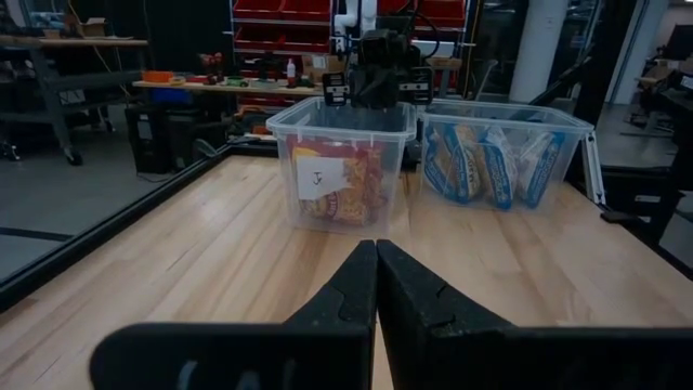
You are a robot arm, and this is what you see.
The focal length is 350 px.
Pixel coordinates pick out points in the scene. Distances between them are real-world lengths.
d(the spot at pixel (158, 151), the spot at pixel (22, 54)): 1.55 metres
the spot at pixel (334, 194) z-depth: 0.47 metres
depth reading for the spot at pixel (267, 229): 0.50 metres
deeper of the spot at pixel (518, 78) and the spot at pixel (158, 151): the spot at pixel (518, 78)
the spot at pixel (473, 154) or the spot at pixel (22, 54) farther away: the spot at pixel (22, 54)
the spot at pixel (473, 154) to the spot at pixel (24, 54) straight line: 4.14 metres
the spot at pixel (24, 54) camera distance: 3.07 metres
